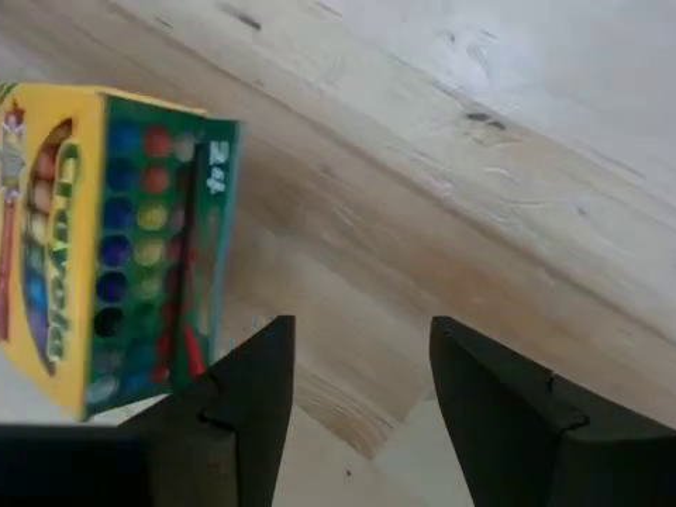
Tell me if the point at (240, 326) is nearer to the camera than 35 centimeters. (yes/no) yes
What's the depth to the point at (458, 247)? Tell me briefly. 12.9 centimeters, roughly.
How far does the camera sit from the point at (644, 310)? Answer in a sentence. I'd say 11.8 centimeters.
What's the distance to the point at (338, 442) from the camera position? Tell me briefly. Around 14.6 centimeters.
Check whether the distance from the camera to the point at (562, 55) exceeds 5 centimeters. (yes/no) yes
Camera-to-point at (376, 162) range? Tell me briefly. Looks like 13.2 centimeters.
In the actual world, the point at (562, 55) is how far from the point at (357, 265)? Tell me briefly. Roughly 7.6 centimeters.
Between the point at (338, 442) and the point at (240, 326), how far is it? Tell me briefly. Somewhere around 4.9 centimeters.
